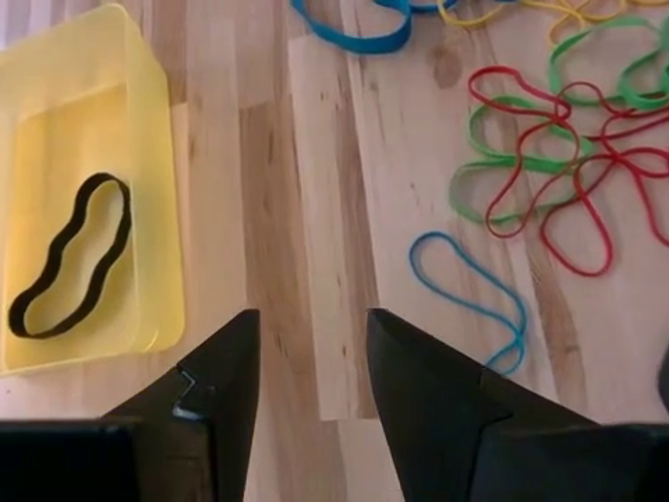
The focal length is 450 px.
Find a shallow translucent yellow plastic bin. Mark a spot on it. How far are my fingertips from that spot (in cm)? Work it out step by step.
Where the fingertips would meet: pixel (322, 333), depth: about 11.0 cm
Shallow translucent yellow plastic bin: pixel (52, 109), depth: about 41.2 cm
Ahead = object depth - fingertip depth = 41.2 - 11.0 = 30.2 cm
Right of the fingertips: about -22.0 cm
Down from the fingertips: about -15.2 cm
Straight-line distance = sqrt(ahead^2 + right^2 + down^2) = sqrt(30.2^2 + (-22.0)^2 + (-15.2)^2) = 40.3 cm
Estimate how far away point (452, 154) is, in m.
0.292
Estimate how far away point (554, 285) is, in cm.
25.7
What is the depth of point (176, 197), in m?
0.350
